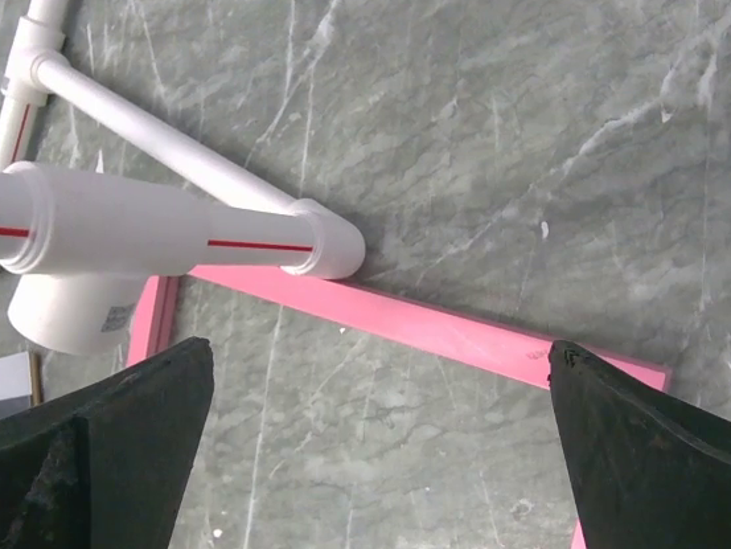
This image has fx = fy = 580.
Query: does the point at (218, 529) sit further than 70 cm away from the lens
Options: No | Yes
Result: No
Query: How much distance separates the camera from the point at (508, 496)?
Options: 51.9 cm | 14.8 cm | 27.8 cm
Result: 27.8 cm
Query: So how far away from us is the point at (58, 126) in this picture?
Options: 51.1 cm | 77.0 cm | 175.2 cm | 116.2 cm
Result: 51.1 cm
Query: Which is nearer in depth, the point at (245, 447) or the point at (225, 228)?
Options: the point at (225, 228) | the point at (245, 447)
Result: the point at (225, 228)
